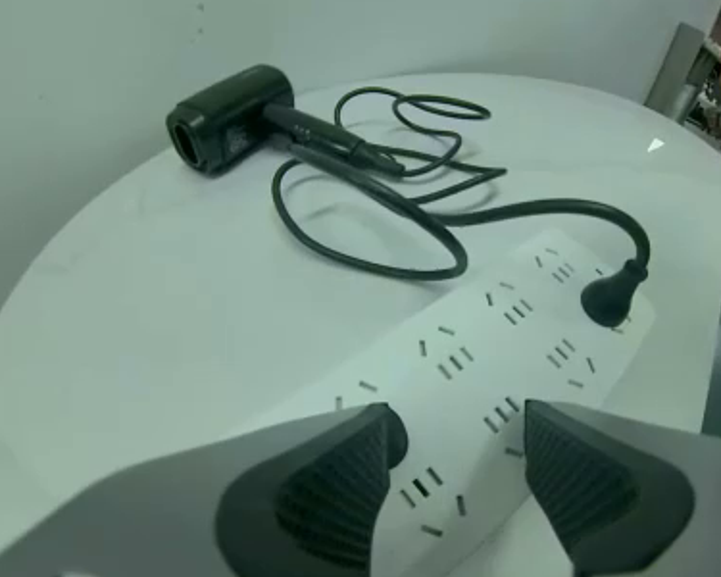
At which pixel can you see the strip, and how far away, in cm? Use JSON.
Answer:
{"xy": [487, 331], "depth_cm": 13.4}

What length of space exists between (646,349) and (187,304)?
0.943ft

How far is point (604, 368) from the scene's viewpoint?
11.2 cm

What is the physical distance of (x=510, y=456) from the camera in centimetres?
10.2

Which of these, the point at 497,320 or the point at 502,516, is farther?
the point at 497,320

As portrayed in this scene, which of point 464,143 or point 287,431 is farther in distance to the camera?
point 464,143

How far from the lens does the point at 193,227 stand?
231 mm

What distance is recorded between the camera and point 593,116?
0.309m

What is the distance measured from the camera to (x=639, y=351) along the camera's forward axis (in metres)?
0.116

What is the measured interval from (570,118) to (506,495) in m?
0.460

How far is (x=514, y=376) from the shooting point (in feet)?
0.397

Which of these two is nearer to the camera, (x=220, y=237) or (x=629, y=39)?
(x=220, y=237)

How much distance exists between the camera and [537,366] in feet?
0.391

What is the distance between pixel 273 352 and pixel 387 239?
10.0 cm

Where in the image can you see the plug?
(612, 297)

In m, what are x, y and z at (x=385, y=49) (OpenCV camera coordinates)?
(0.014, -0.359, 0.361)

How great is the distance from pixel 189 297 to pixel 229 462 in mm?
157

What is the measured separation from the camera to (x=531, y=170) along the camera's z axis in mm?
229

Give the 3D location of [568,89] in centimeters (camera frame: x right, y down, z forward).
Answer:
(37.8, -39.5, 38.6)
